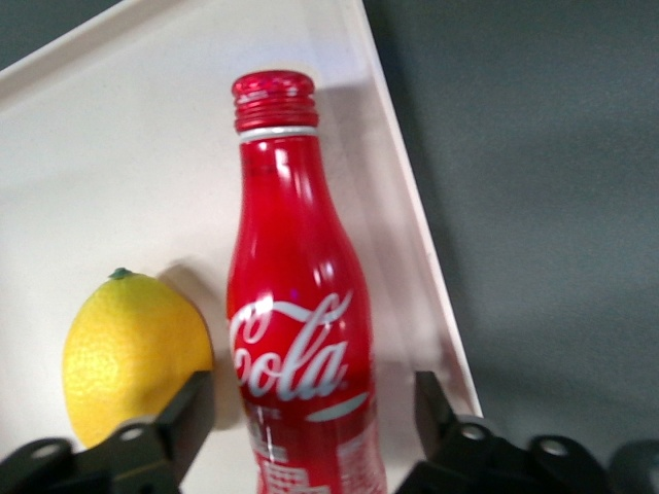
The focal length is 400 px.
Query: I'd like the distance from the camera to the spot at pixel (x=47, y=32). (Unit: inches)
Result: 7.3 inches.
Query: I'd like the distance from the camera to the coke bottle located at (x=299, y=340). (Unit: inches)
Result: 4.9 inches.
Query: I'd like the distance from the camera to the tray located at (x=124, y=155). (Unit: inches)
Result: 7.3 inches.
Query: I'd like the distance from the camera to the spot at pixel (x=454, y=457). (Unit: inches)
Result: 3.5 inches.
